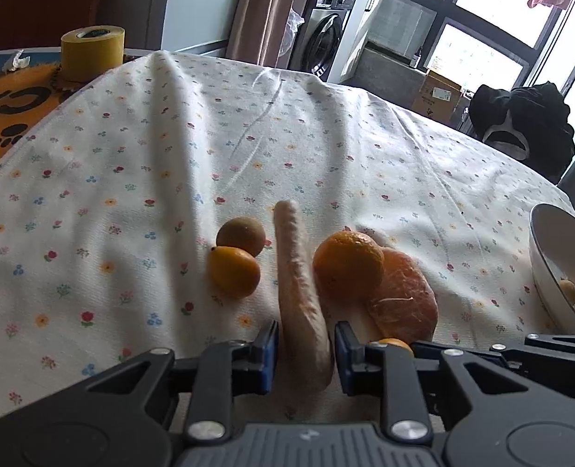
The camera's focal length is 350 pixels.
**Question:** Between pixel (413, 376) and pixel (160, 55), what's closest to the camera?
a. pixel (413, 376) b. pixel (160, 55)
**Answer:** a. pixel (413, 376)

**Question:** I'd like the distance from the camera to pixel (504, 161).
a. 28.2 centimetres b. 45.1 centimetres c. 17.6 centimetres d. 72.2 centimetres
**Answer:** b. 45.1 centimetres

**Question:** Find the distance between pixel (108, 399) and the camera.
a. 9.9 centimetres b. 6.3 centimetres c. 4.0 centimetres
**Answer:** b. 6.3 centimetres

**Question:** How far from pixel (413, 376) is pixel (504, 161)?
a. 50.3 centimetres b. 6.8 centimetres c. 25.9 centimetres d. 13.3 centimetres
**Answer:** a. 50.3 centimetres

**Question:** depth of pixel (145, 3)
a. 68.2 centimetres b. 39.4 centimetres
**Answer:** a. 68.2 centimetres

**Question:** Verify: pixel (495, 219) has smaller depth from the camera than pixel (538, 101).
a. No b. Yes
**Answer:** b. Yes

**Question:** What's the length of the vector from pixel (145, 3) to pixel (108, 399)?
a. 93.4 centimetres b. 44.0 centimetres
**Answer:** a. 93.4 centimetres

